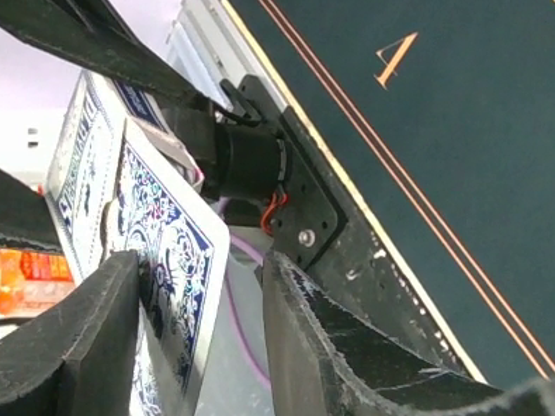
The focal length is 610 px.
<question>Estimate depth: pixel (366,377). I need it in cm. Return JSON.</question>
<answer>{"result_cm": 7.6}</answer>
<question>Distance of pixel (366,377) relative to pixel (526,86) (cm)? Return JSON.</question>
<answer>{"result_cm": 32.5}</answer>
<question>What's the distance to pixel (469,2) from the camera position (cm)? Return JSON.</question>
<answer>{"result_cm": 39.5}</answer>
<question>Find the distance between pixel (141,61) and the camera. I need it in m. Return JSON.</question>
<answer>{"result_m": 0.192}</answer>
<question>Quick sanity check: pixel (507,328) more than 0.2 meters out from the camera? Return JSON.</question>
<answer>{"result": true}</answer>
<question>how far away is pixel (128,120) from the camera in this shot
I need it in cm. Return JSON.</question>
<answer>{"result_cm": 16.1}</answer>
